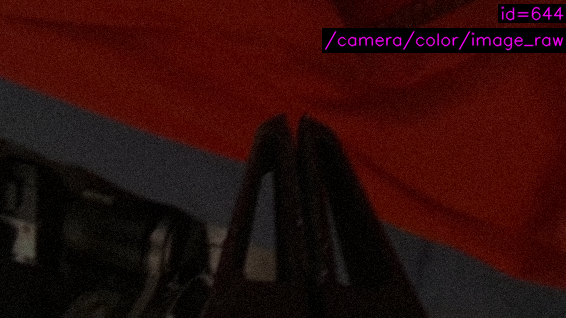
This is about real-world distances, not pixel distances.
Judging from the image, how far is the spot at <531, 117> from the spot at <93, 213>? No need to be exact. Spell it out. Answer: Sixty-four centimetres
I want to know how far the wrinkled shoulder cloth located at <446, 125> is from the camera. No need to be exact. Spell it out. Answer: Fifteen centimetres
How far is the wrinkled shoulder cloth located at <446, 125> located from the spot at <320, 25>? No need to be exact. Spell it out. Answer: Five centimetres
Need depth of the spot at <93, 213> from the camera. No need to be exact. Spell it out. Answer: Sixty-eight centimetres
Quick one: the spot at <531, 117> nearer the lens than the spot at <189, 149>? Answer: Yes
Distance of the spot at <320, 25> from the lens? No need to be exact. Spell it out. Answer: Fourteen centimetres
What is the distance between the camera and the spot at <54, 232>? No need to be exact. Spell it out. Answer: Seventy-one centimetres
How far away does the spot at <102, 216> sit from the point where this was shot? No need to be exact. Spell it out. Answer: Sixty-eight centimetres
